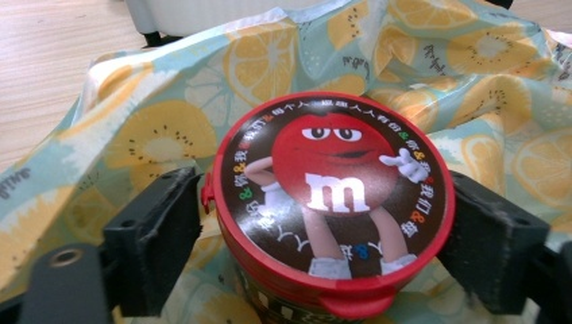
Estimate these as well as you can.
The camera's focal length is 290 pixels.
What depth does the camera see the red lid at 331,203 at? 7.0 cm
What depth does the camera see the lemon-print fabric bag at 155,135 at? 12.0 cm
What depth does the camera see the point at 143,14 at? 17.0 cm
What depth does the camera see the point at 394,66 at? 17.8 cm
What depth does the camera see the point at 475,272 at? 7.3 cm
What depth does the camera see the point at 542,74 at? 16.5 cm
